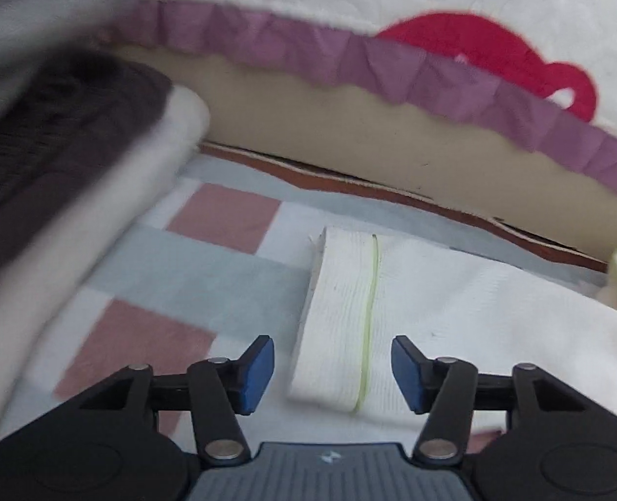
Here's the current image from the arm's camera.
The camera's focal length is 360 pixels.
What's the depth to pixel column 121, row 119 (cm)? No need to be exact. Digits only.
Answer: 19
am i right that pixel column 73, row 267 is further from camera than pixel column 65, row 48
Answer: Yes
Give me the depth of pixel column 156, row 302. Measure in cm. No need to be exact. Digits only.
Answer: 20
